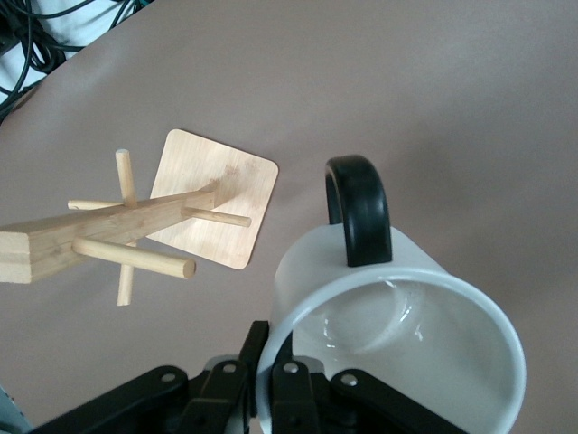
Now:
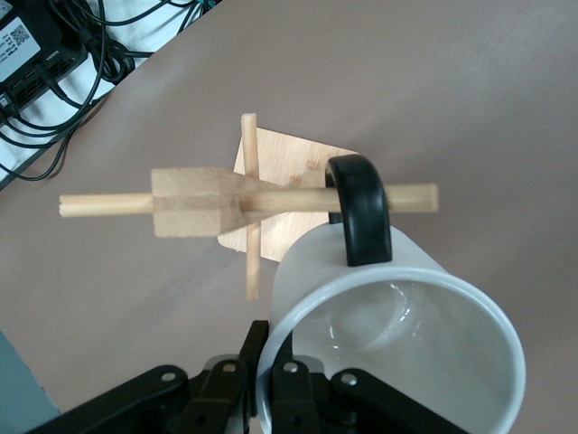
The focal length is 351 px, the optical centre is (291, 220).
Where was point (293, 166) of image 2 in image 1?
[213, 169]
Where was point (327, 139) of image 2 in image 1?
[246, 146]
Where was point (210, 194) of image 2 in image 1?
[20, 250]
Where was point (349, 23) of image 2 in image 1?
[273, 37]
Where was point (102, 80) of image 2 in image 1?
[31, 71]
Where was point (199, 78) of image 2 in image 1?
[129, 76]
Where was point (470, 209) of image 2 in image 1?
hidden
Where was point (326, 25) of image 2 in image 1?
[252, 37]
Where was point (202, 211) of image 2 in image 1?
[14, 261]
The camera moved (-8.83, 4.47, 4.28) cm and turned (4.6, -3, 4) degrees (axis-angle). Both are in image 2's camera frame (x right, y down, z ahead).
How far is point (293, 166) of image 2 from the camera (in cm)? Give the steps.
Match in image 1: (213, 169)
Lens distortion: small
Without the rotation = (213, 169) rotated by (-4.6, 3, -4) degrees = (230, 203)
Shift in x = 230 − 293 = -63 px
Pixels from centre = 230 − 291 = -61 px
Depth = (focal length × move right − pixels from centre × move ahead) ÷ shift = (351 × (-8.83) − (-61) × 4.28) ÷ (-63) = (-3099.33 − (-261.08)) ÷ (-63) = -2838.25 ÷ (-63) = 45.1 cm
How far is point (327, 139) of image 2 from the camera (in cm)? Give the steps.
Match in image 1: (246, 146)
Lens distortion: small
Without the rotation = (246, 146) rotated by (-4.6, 3, -4) degrees = (261, 178)
Shift in x = 261 − 327 = -66 px
Pixels from centre = 261 − 291 = -30 px
Depth = (focal length × move right − pixels from centre × move ahead) ÷ shift = (351 × (-8.83) − (-30) × 4.28) ÷ (-66) = (-3099.33 − (-128.4)) ÷ (-66) = -2970.93 ÷ (-66) = 45.0 cm
